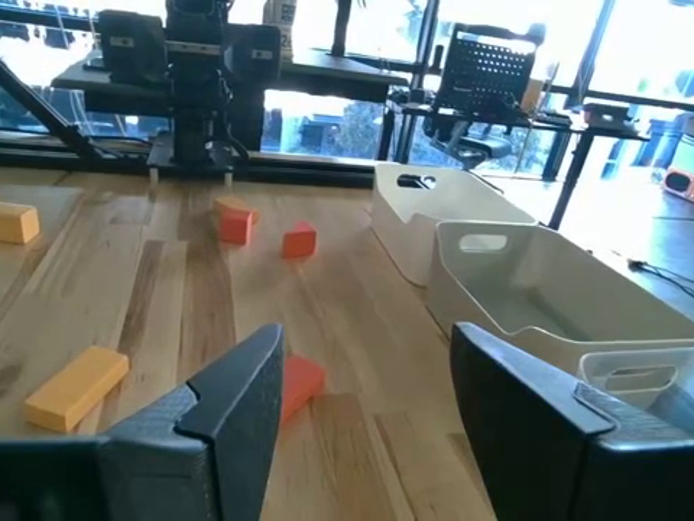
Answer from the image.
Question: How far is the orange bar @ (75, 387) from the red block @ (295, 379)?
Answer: It comes to 0.139 m.

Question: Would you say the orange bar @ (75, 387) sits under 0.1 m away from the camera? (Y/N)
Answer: N

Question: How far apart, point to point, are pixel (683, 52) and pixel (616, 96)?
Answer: They're about 0.727 m apart.

